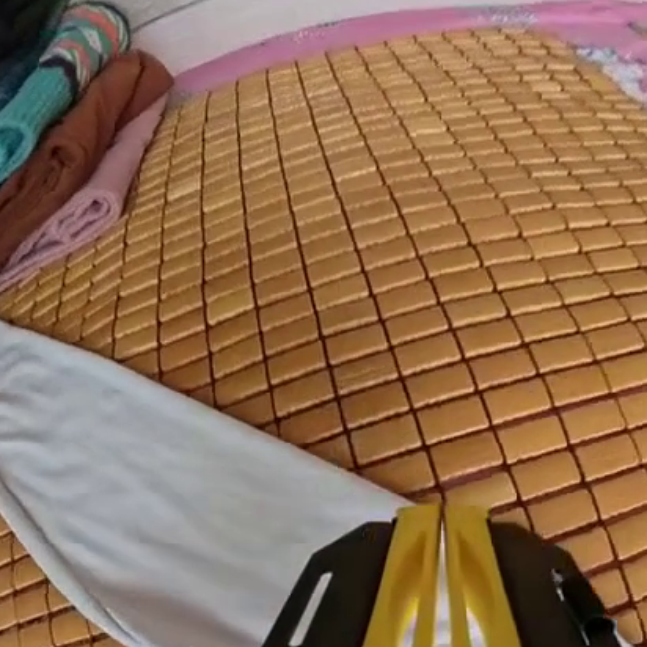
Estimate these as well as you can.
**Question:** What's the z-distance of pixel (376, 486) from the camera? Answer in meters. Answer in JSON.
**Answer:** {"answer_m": 0.206}

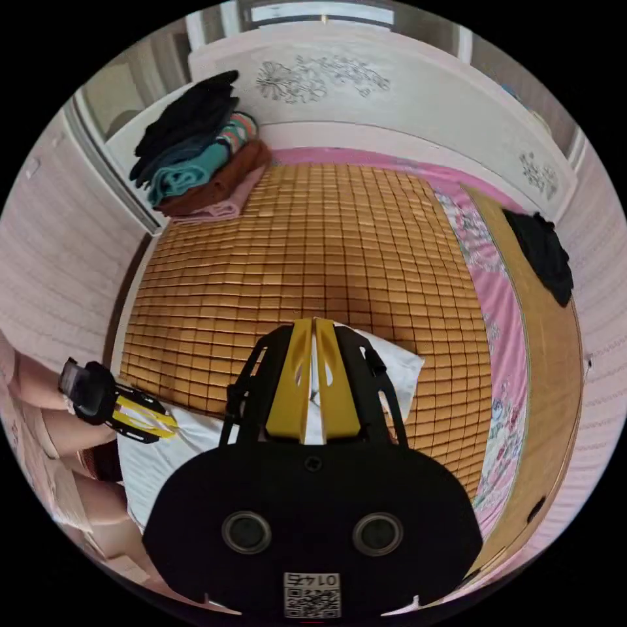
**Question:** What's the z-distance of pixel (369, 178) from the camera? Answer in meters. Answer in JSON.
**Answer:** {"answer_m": 0.423}

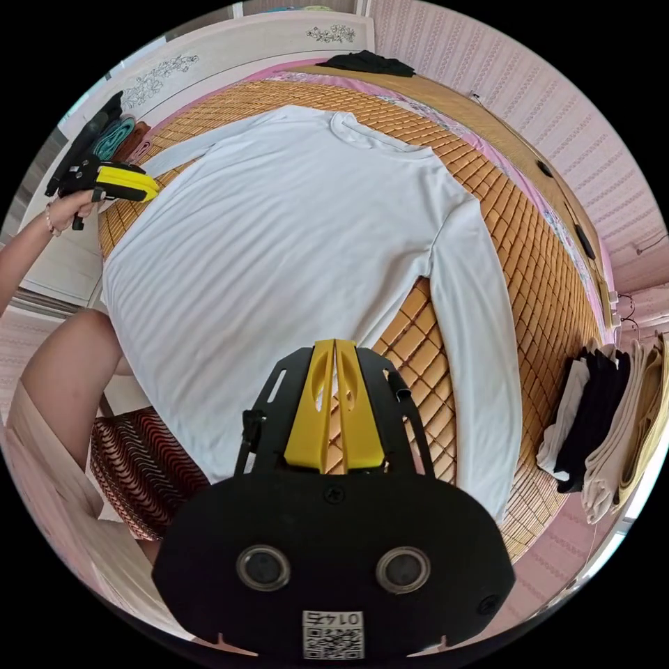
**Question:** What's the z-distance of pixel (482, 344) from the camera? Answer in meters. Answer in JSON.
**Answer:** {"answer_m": 0.203}

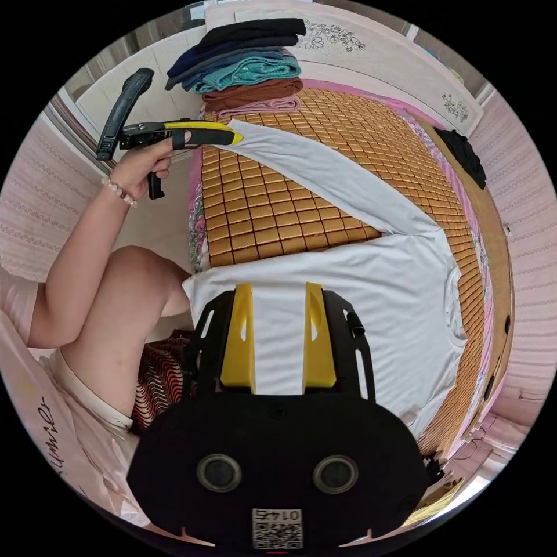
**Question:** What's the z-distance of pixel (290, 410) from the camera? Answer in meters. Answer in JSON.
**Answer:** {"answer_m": 0.044}

